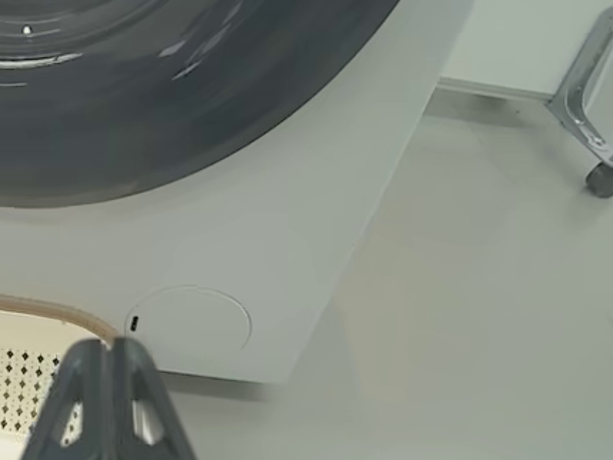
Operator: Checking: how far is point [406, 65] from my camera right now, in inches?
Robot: 19.1 in
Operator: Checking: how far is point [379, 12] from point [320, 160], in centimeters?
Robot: 12.9 cm
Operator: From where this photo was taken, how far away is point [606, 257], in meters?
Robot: 1.121 m
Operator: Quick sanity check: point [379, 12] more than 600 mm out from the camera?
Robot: no
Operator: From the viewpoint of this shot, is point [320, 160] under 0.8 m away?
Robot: yes
